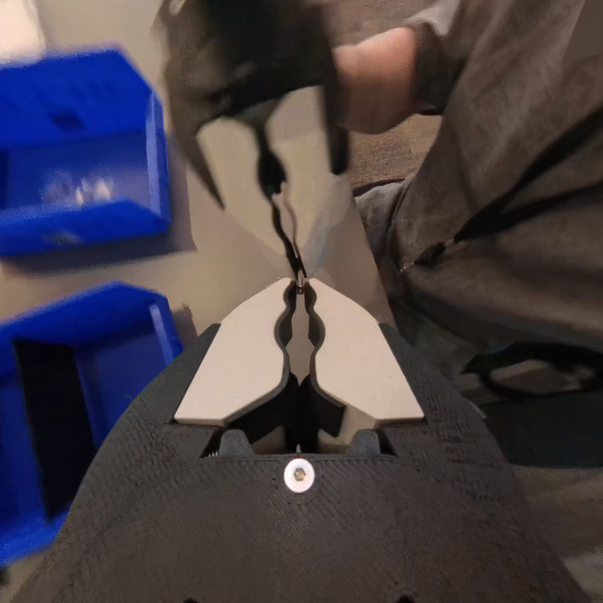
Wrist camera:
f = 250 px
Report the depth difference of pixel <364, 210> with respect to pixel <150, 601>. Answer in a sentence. Measured from the camera, pixel <364, 210> sits behind pixel <150, 601> by 47.4 centimeters.
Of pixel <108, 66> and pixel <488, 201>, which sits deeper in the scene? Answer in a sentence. In this photo, of pixel <108, 66> and pixel <488, 201>, the more distant one is pixel <108, 66>.
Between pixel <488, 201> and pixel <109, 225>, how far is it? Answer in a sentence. distance from pixel <109, 225> to pixel <488, 201> is roughly 46.0 centimeters
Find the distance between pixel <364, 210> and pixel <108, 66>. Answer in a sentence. The distance separating pixel <364, 210> and pixel <108, 66> is roughly 43.9 centimeters.
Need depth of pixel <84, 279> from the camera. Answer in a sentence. Pixel <84, 279> is at a depth of 37.7 centimeters.
